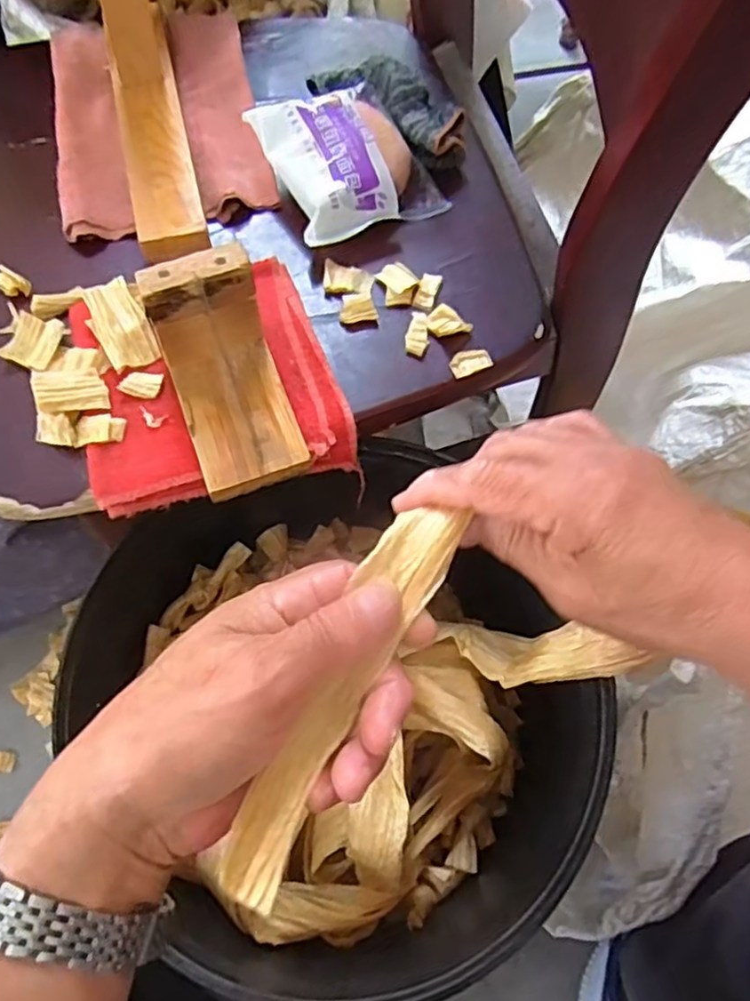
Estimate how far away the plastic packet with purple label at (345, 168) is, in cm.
46.6
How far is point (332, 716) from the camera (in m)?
0.247
